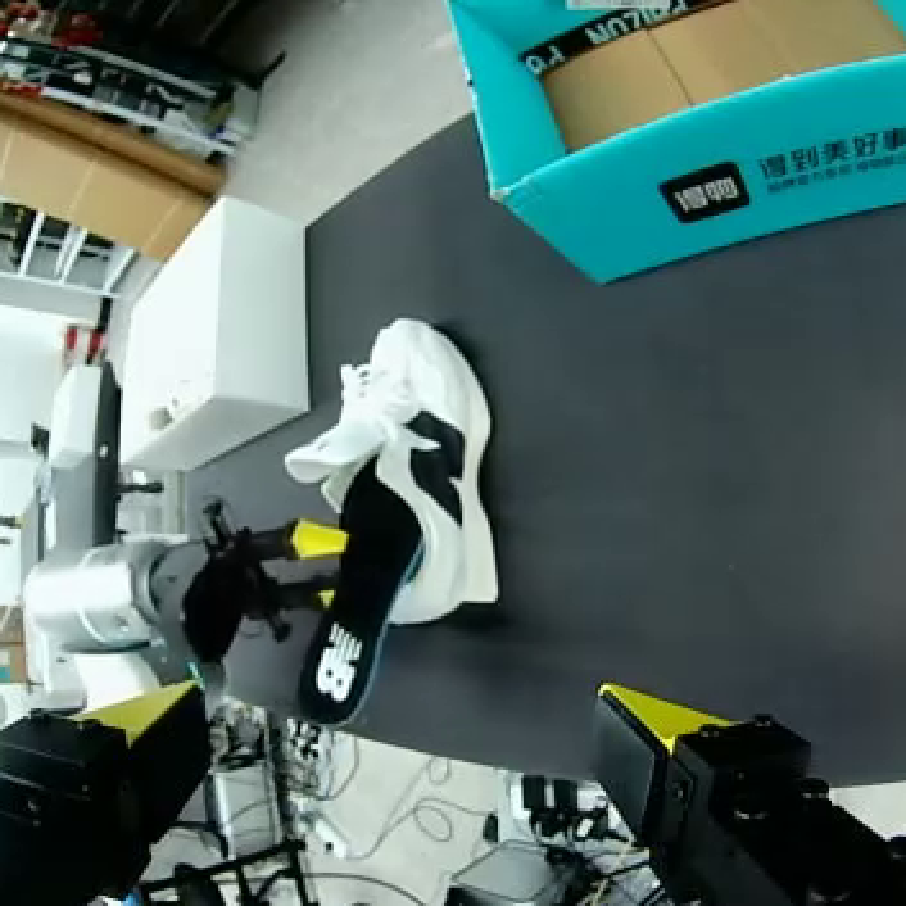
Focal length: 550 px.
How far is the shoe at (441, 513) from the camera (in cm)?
50.8
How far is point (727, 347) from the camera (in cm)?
33.9
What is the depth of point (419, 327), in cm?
50.4
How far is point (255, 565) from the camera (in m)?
0.438
